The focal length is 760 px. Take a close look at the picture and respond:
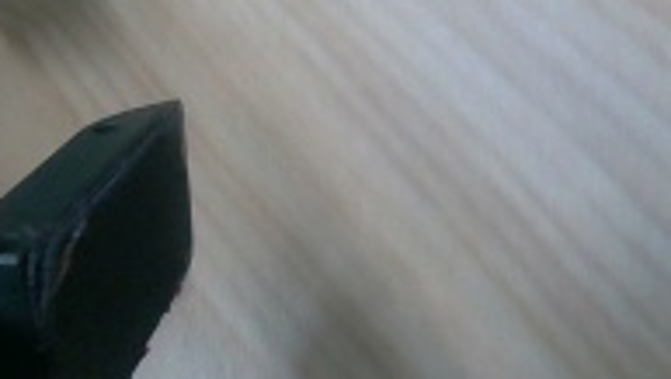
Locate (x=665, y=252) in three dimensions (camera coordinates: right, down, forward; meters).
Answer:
(0.052, 0.010, 0.115)

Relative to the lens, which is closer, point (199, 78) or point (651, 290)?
point (651, 290)

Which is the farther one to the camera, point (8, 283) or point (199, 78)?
point (199, 78)

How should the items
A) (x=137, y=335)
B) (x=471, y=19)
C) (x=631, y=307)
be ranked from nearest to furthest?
(x=137, y=335)
(x=631, y=307)
(x=471, y=19)

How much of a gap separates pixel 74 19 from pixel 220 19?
3.2 centimetres

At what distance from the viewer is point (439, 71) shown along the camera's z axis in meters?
0.14

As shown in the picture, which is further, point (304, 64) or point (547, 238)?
point (304, 64)

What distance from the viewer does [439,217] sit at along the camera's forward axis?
0.13 m

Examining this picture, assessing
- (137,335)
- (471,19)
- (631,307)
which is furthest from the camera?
(471,19)

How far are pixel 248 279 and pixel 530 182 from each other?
5.0cm

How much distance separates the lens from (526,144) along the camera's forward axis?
12.8 cm

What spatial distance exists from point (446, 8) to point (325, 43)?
2.5 centimetres

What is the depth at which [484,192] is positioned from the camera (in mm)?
126

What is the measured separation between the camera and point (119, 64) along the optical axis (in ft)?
0.50

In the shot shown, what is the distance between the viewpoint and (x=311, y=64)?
144mm

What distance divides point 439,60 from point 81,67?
72 mm

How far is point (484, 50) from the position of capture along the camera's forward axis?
0.452 ft

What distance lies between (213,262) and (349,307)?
0.082ft

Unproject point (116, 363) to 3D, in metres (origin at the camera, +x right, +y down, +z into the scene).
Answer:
(-0.021, 0.016, 0.076)

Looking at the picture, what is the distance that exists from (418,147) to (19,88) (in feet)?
0.27

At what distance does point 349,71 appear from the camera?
142mm

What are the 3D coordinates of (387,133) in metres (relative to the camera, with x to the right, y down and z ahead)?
(0.010, -0.010, 0.135)

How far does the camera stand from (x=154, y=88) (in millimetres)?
150
